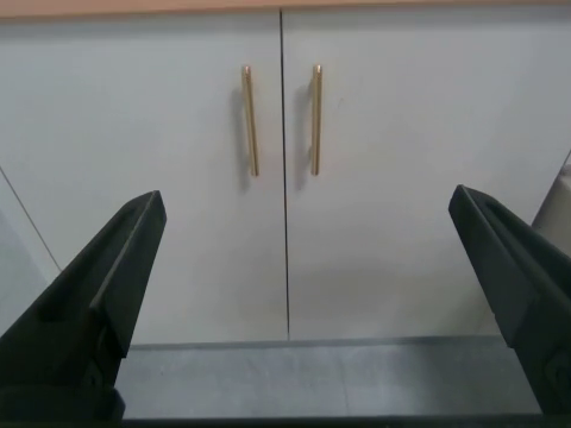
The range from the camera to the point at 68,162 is 512 mm.
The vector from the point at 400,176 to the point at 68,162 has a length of 457 mm.
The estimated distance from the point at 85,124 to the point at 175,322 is 453 mm.
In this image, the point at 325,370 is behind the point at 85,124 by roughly 439 mm.
